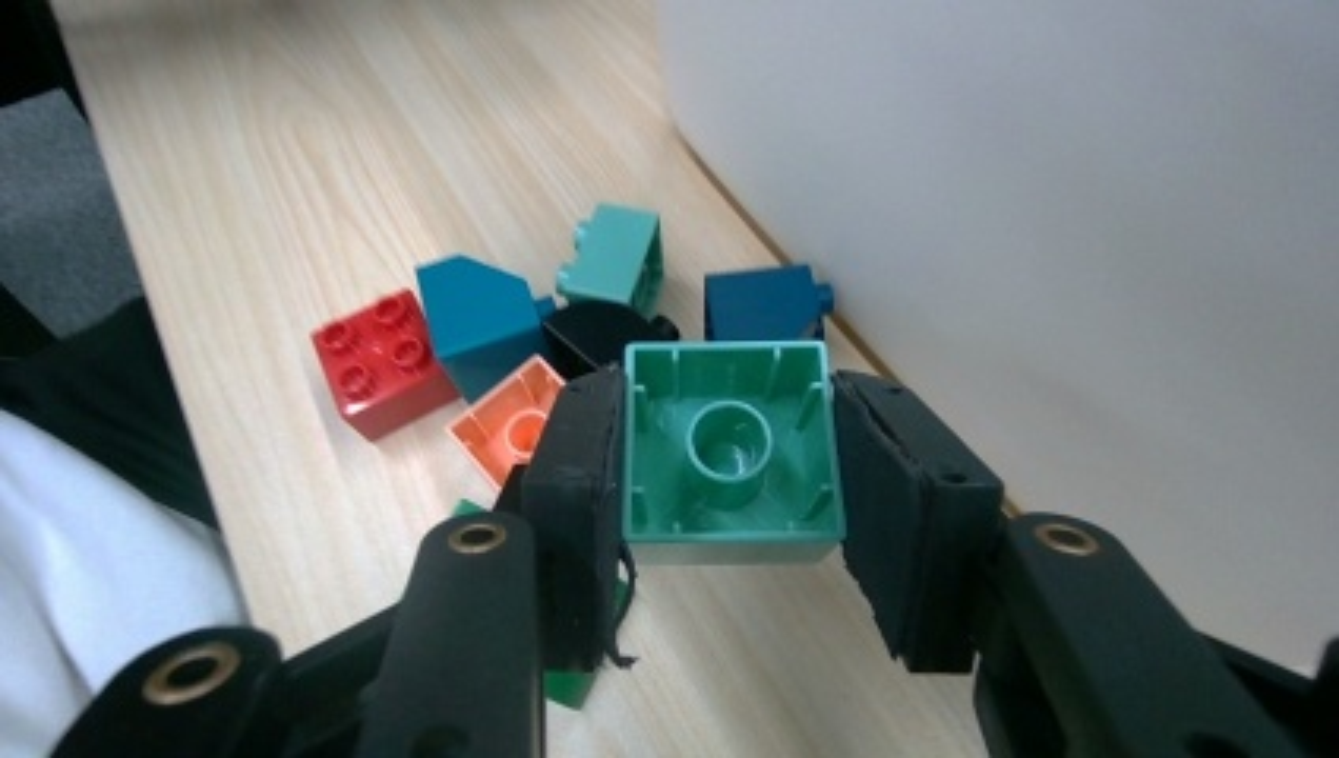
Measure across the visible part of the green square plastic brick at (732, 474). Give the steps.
Actual size ≈ 3.2 cm
Edges: (729, 346), (735, 563)
Size in pixels = √((735 − 729)² + (563 − 346)²) = 217 px
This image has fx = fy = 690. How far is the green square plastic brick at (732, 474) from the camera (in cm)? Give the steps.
Distance = focal length × actual size ÷ size in pixels = 690 × 3.2 ÷ 217 = 10.2 cm
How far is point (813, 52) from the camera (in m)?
0.144
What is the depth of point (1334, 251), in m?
0.080
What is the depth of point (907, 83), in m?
0.124
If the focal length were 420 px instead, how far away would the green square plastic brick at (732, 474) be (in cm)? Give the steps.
Distance = focal length × actual size ÷ size in pixels = 420 × 3.2 ÷ 217 = 6.2 cm
